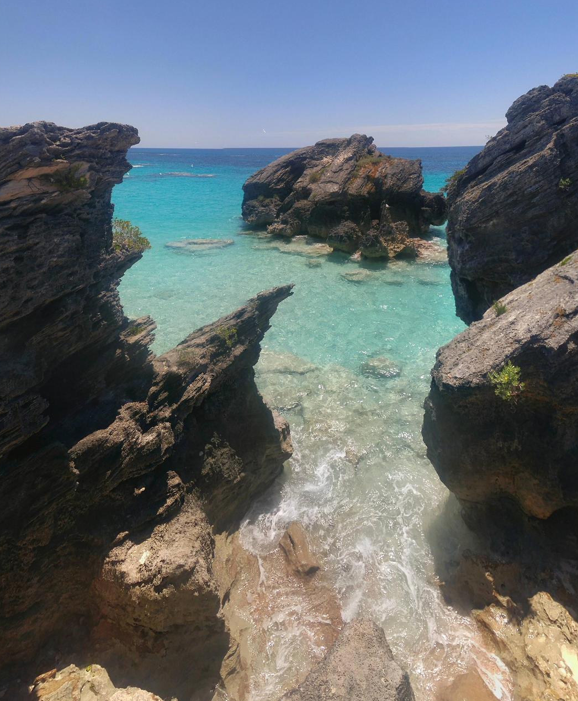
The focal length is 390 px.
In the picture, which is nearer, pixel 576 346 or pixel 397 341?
pixel 576 346

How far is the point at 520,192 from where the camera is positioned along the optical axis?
507 inches

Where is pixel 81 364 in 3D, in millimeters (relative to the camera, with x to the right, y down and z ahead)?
(-5052, 306, 9661)

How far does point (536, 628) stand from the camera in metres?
9.03

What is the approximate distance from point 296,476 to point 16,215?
1172cm

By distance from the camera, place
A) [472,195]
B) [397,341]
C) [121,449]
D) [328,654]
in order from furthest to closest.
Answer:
[397,341]
[472,195]
[121,449]
[328,654]

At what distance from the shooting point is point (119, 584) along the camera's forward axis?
858 centimetres

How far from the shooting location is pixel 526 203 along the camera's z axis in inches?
508

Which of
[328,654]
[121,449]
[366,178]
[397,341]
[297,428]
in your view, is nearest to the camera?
[328,654]

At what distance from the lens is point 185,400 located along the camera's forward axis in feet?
36.3

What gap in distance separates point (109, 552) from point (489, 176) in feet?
54.6

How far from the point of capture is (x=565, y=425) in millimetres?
9691

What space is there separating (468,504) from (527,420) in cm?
339

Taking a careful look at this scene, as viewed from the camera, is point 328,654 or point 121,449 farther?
point 121,449

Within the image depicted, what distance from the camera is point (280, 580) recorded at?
1143cm

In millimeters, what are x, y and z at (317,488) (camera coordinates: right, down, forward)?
(1065, 4954, 14279)

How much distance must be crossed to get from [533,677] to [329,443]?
9135mm

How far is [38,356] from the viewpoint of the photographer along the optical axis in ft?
26.9

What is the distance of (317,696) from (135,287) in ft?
104

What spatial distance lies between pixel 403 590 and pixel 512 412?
5.80 m

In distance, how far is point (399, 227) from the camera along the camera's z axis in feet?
125

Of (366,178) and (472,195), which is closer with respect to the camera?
(472,195)

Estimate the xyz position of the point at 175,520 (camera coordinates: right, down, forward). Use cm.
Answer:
(-274, 410, 975)
